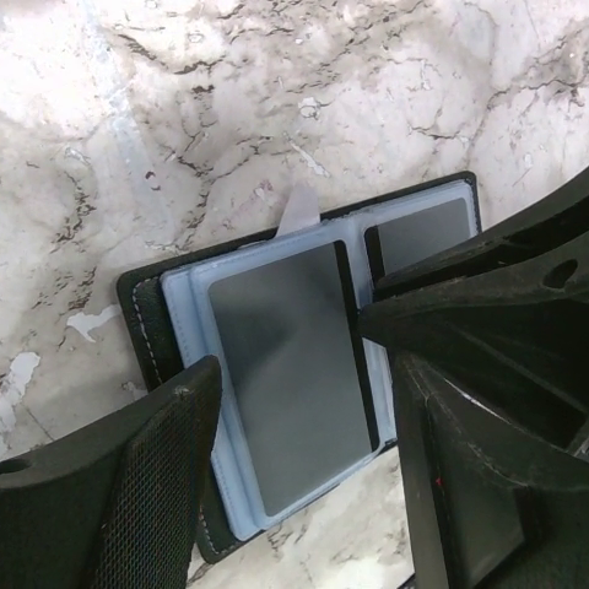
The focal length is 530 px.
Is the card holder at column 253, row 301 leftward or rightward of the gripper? I'd say left.
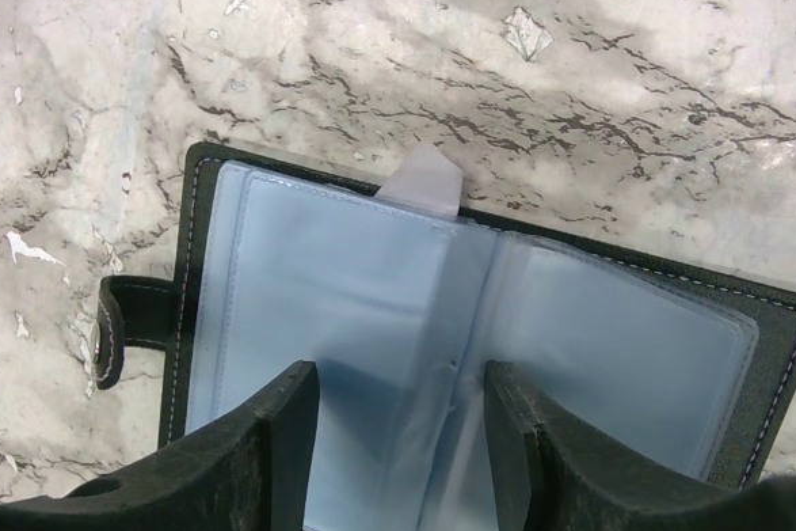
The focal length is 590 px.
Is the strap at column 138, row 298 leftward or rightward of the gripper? I'd say left.
